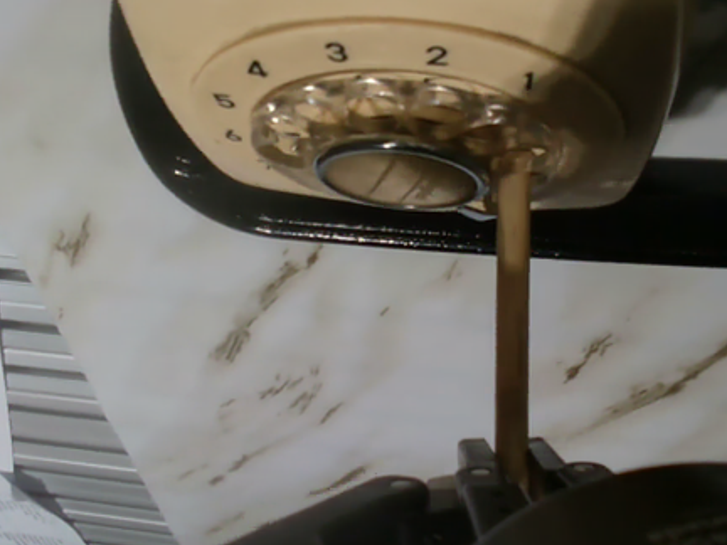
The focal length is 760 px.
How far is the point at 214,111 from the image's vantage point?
0.192 m

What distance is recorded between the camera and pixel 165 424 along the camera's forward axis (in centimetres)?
49.1

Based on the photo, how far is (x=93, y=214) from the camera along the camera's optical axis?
13.83 inches

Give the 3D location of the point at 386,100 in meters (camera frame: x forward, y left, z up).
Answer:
(0.169, -0.005, 0.038)

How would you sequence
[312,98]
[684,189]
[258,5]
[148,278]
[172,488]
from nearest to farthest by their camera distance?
[258,5] → [312,98] → [684,189] → [148,278] → [172,488]

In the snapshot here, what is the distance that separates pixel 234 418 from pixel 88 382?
0.092 m

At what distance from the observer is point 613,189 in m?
0.195

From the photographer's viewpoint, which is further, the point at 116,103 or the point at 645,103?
the point at 116,103

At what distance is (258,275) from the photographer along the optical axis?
0.364m

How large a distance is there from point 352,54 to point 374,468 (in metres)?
0.374

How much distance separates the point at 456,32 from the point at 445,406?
30.3 cm

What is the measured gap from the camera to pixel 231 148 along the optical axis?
21.5 cm

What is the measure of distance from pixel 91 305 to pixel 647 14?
0.335 metres

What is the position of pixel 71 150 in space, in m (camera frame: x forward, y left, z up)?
(0.324, 0.123, 0.051)

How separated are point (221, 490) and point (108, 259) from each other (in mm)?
241

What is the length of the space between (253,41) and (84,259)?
0.250 metres

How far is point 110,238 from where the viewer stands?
361 mm

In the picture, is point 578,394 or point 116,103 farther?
point 578,394

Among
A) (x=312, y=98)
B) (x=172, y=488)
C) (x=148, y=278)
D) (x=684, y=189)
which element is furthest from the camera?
(x=172, y=488)

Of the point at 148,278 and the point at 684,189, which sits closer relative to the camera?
the point at 684,189

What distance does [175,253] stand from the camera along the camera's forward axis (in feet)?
1.189

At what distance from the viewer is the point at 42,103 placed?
307 millimetres

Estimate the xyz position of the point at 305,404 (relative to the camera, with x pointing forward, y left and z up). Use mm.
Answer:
(445, 34, -77)
